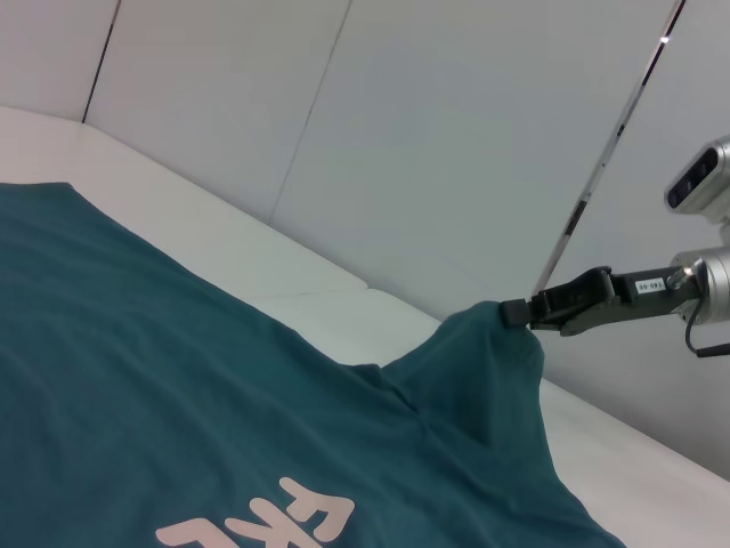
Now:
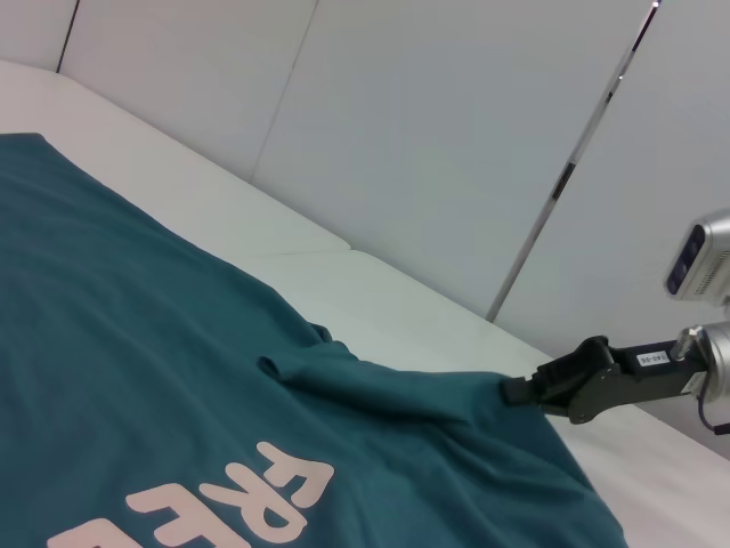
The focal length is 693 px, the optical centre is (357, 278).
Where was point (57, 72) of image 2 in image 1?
[83, 122]
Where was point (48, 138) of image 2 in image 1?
[77, 187]
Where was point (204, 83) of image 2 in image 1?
[224, 130]
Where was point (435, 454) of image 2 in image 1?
[453, 489]
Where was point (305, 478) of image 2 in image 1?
[326, 513]
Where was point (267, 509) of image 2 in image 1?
[290, 543]
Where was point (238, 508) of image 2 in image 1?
[263, 542]
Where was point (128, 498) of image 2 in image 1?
[158, 532]
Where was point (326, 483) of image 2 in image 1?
[347, 518]
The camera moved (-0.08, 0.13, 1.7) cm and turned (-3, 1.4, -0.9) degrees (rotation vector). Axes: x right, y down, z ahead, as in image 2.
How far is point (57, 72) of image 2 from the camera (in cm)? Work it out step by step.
Same point in image 1: (83, 122)
Lens distortion: small
With the camera's turn undone = (83, 122) rotated by (3, -1.4, 0.9) degrees = (62, 77)
Disparity in x = 62 - 57 = 5 px, too small to triangulate
Depth ≈ 108.0 cm
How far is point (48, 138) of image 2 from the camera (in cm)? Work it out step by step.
Same point in image 1: (77, 187)
Lens distortion: small
With the camera's turn undone = (77, 187) rotated by (3, -1.4, 0.9) degrees = (56, 144)
Disparity in x = 56 - 48 = 8 px, too small to triangulate
Depth ≈ 74.8 cm
